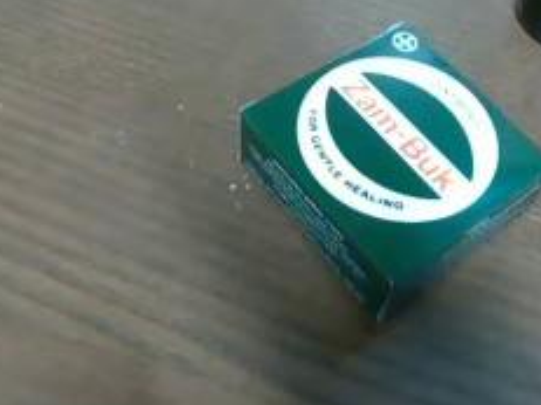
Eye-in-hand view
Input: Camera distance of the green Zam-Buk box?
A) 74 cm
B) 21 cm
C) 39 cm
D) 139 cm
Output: B
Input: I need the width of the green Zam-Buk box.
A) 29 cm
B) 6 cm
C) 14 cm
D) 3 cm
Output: B
